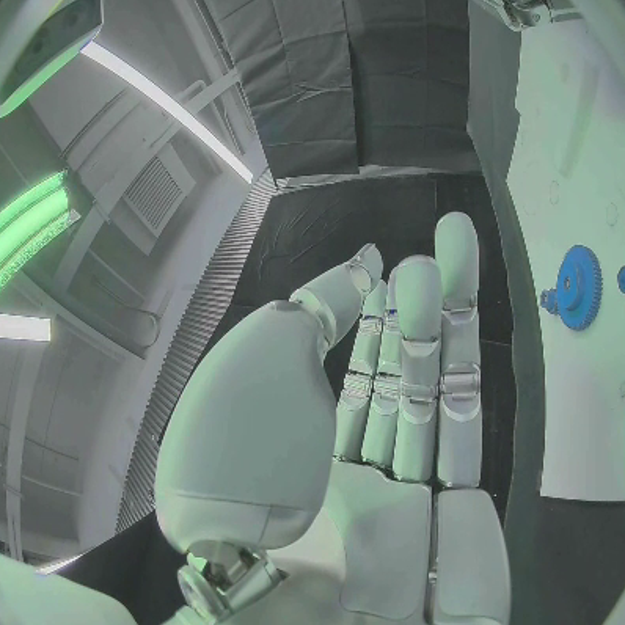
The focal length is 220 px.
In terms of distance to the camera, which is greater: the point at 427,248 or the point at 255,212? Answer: point at 255,212
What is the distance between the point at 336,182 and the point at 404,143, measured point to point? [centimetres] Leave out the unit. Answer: 45.7
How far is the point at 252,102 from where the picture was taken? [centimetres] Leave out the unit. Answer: 108.2
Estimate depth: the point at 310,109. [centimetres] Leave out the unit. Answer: 103.7
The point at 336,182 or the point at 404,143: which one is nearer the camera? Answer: point at 404,143
